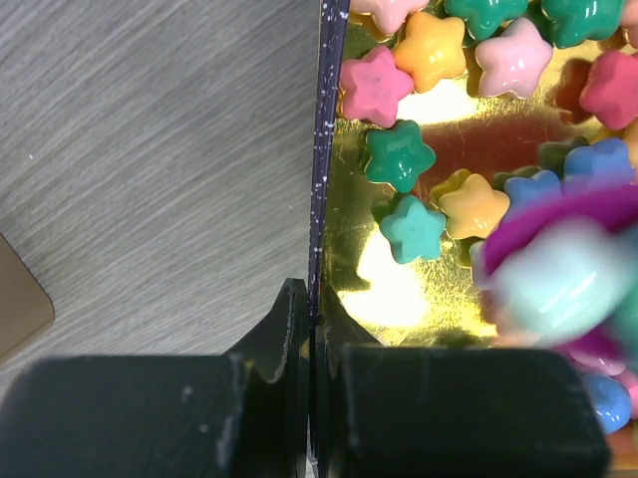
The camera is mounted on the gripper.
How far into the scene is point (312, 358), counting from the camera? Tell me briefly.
Roughly 7.9 cm from the viewpoint.
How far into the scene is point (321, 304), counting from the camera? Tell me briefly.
Roughly 11.3 cm from the viewpoint.
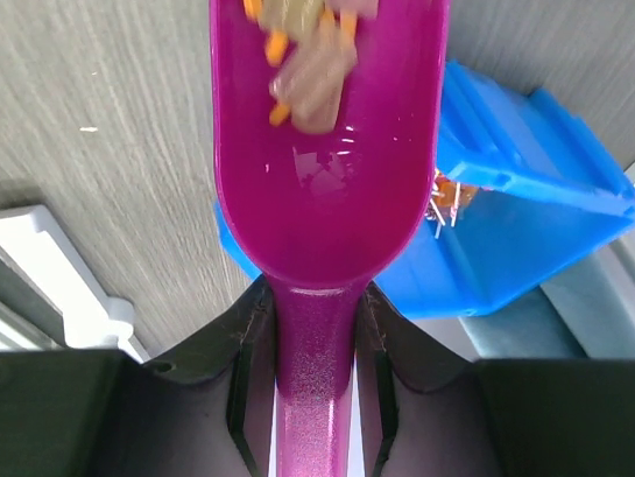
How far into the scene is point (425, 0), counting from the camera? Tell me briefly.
Roughly 10.8 cm from the viewpoint.
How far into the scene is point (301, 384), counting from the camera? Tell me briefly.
Roughly 13.0 cm from the viewpoint.
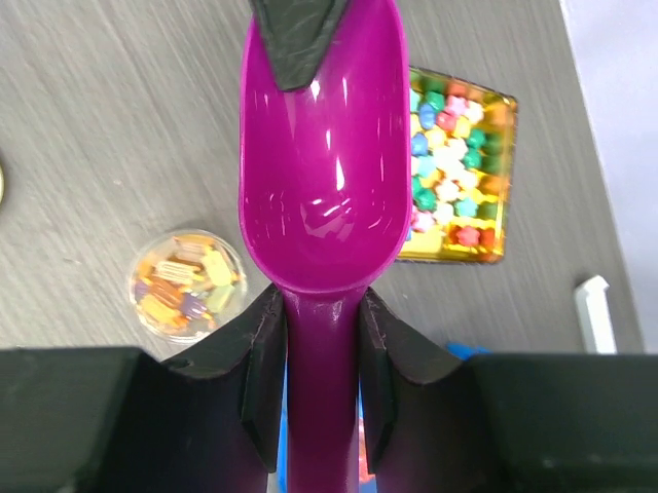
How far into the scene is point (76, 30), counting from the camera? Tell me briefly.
Roughly 30.0 cm from the viewpoint.
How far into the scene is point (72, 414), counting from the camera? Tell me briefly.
Roughly 3.1 cm from the viewpoint.
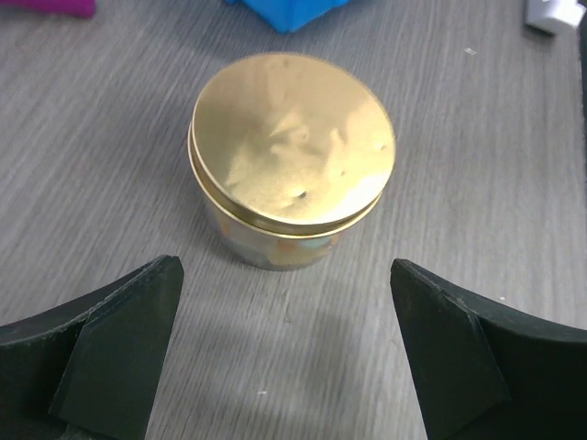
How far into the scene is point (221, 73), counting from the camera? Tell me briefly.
Roughly 14.4 cm from the viewpoint.
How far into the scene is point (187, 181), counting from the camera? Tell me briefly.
Roughly 19.8 cm from the viewpoint.
